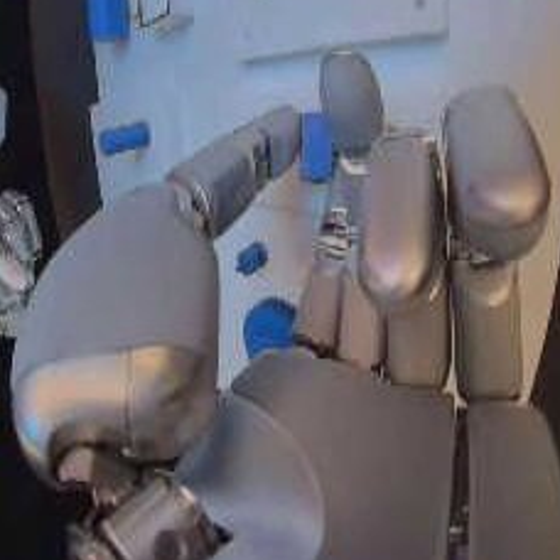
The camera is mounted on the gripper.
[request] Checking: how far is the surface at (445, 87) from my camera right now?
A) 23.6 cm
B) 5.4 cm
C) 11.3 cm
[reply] C
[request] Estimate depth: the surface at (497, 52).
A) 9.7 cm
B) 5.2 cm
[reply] A
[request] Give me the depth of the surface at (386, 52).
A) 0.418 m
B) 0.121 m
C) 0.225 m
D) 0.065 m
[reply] B
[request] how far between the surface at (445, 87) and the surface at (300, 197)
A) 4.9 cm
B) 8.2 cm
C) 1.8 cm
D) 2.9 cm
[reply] B
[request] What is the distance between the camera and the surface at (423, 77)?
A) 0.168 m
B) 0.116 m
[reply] B
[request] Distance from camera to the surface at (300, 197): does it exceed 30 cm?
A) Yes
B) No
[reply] B
